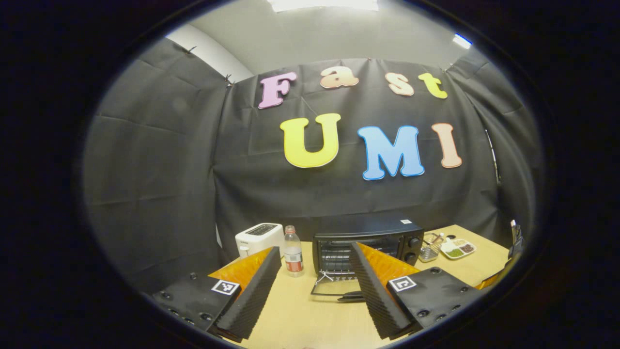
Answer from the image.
<question>Along the viewing direction, how far away is the point at (365,125)?</question>
<answer>793 millimetres</answer>
<question>So how far away from us is the black electric oven located at (368,237) in this picture?</question>
<answer>402 millimetres</answer>
<question>Can you tell how far the white toaster located at (259,237) is from the camera?</question>
<answer>500 millimetres</answer>
